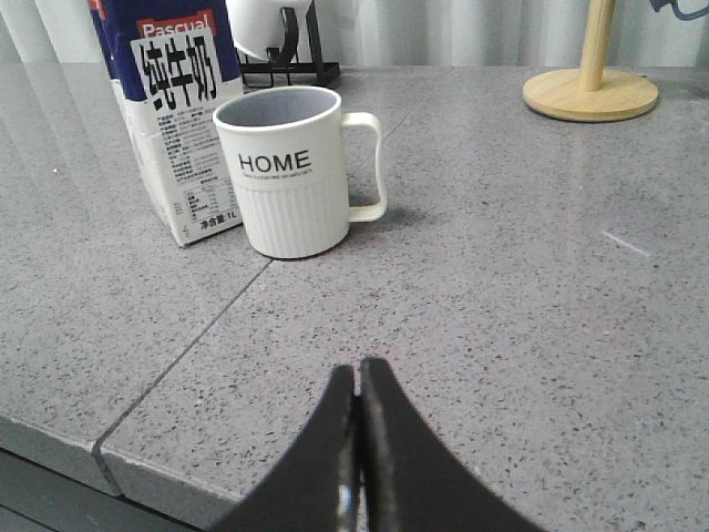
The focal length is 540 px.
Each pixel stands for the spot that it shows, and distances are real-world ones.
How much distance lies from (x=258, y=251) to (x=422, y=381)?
0.166 metres

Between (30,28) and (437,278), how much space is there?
3.410ft

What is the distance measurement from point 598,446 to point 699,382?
2.55 inches

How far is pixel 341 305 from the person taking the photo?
330mm

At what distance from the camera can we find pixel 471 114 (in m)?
0.570

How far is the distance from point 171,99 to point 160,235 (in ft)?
0.369

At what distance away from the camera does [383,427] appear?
0.086m

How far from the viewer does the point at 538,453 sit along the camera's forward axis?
0.235m

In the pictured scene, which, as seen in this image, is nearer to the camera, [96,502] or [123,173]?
[96,502]

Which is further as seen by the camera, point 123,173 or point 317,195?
point 123,173

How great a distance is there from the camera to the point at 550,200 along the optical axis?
40.9 cm

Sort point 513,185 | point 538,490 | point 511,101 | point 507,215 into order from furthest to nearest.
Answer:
point 511,101 → point 513,185 → point 507,215 → point 538,490

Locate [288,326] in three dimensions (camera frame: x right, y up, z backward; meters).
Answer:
(-0.037, -0.043, -0.320)

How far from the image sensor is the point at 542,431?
0.244 metres

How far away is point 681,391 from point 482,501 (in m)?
0.235

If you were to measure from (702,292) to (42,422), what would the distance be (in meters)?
0.360

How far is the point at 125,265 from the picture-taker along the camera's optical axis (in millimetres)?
393

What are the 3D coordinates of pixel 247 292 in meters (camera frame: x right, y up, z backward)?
(-0.067, -0.025, -0.352)

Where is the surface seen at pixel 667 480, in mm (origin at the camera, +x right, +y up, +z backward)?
(126, -91, -219)

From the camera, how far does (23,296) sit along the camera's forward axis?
37.4 centimetres

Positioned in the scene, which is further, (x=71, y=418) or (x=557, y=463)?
(x=71, y=418)

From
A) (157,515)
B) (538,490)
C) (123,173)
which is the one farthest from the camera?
(123,173)

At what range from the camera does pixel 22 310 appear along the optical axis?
35.9 centimetres
